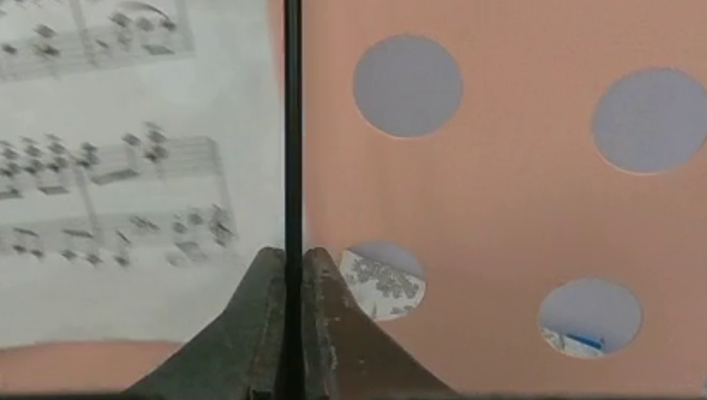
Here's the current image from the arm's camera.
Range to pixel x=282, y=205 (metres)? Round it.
0.16 metres
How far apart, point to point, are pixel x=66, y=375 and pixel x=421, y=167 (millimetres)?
107 millimetres
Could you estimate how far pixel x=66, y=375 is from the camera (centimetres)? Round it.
18 centimetres
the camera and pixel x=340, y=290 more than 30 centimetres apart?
no
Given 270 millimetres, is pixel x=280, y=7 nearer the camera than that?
yes
